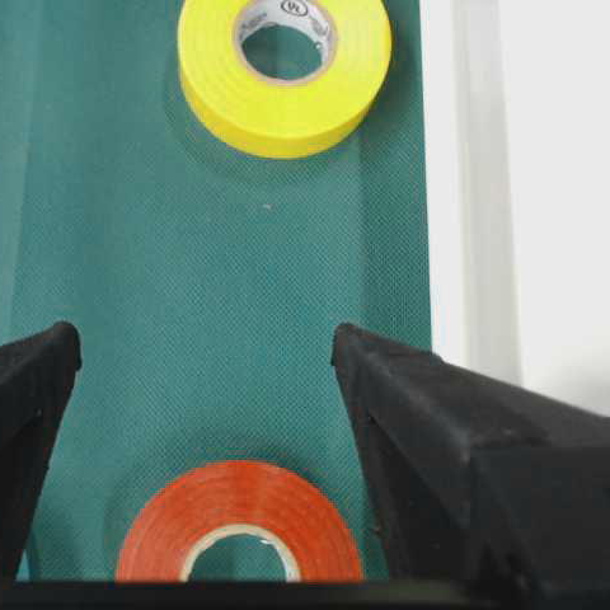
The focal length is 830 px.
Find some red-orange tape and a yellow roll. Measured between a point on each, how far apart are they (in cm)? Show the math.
Red-orange tape: at (219, 501), depth ≈ 25.1 cm
Yellow roll: at (267, 117), depth ≈ 27.7 cm
Offset in the image plane ≈ 12.4 cm
Depth offset = 27.7 - 25.1 = 2.6 cm
Distance = sqrt(offset in the image plane^2 + depth offset^2) = sqrt(12.4^2 + 2.6^2) = 12.7 cm
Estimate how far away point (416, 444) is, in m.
0.113
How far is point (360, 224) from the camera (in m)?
0.289
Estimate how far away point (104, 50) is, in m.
0.299
